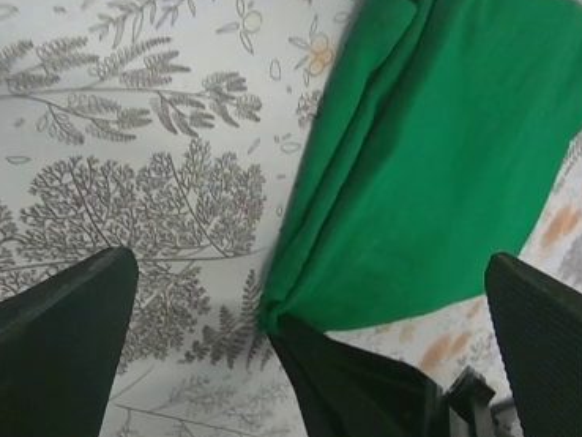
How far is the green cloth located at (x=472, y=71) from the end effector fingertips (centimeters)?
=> ~17.2 cm
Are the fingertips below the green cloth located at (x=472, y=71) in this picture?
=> yes
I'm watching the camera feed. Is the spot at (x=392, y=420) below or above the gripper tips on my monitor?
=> below
